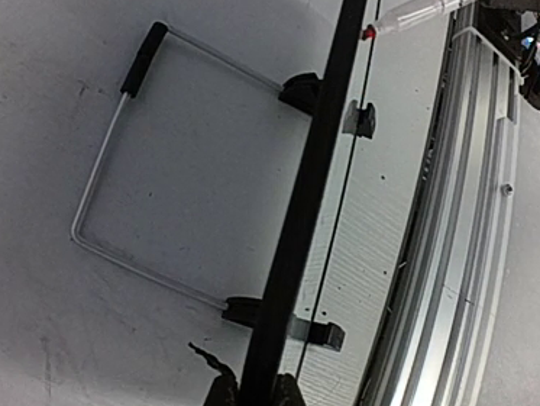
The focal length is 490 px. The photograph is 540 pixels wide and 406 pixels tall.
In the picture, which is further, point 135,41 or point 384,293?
point 384,293

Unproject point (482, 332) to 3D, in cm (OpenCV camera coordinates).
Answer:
(17.3, 11.0, 37.2)

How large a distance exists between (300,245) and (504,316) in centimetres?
38.6

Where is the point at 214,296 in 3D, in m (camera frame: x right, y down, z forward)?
(-0.032, 0.055, 0.285)

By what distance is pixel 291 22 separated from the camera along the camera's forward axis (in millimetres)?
368

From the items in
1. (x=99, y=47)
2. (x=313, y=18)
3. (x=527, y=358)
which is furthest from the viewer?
(x=527, y=358)

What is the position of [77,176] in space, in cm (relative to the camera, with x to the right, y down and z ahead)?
(-10.8, -1.3, 26.2)

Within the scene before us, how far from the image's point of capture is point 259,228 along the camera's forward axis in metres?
0.31

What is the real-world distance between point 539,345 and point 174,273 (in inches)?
14.11

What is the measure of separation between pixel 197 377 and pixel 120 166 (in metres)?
0.13

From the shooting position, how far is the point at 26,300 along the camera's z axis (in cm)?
23.3

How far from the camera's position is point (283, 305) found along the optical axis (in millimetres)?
83

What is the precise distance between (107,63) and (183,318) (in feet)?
0.53

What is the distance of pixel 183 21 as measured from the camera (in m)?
0.32

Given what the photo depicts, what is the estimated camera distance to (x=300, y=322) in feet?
0.99

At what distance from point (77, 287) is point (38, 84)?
0.391 ft

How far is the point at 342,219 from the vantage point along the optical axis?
34.4 cm

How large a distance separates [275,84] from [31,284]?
0.694 feet

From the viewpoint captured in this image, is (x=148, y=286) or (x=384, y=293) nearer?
(x=148, y=286)

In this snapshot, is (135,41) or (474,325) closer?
(135,41)

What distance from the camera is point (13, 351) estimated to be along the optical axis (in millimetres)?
223

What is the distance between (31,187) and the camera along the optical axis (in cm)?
24.7

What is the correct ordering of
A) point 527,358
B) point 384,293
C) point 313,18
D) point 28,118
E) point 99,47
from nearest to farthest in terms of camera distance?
1. point 28,118
2. point 99,47
3. point 384,293
4. point 313,18
5. point 527,358
